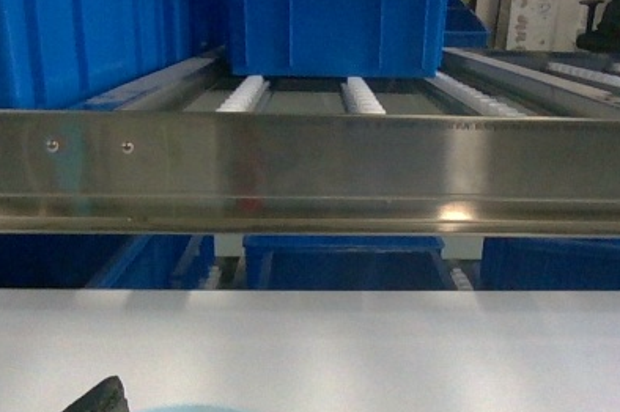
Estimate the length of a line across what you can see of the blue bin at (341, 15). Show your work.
True span ≈ 32.3 cm
Endpoints: (227, 13), (443, 17)
Span in pixels = √((443 - 227)² + (17 - 13)²) = 216 px
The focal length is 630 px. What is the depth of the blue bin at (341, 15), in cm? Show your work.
Depth = focal length × true span / span in pixels = 630 × 32.3 / 216 = 94.2 cm
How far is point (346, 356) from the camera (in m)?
0.52
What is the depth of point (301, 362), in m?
0.51
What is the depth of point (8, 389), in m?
0.47
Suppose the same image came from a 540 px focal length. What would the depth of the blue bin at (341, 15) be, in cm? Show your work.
Depth = focal length × true span / span in pixels = 540 × 32.3 / 216 = 80.8 cm
